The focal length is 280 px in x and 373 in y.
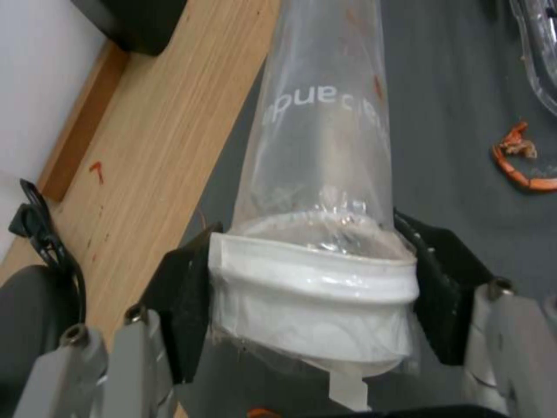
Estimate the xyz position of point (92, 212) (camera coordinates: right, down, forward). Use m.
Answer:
(-0.197, -0.001, 0.296)

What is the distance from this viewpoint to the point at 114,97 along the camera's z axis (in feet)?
1.072

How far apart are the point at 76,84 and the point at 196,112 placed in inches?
6.39

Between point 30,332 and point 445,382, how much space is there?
12.64 inches

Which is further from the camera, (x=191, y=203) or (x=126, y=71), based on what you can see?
(x=126, y=71)

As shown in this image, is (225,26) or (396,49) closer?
(396,49)

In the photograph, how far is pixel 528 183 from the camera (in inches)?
5.26

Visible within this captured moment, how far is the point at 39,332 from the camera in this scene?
0.804 feet

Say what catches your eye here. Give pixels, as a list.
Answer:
- cup (322, 145)

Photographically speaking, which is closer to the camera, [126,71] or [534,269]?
[534,269]

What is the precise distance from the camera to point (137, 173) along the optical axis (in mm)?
276

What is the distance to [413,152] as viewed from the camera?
0.161m

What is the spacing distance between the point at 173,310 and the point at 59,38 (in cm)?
31.5

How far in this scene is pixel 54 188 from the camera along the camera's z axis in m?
0.317

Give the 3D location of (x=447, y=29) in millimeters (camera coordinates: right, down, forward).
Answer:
(101, -82, 166)

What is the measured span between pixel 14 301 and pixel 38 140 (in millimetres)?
128

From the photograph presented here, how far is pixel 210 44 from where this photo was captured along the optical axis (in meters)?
0.271

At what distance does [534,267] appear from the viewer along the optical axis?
0.127m
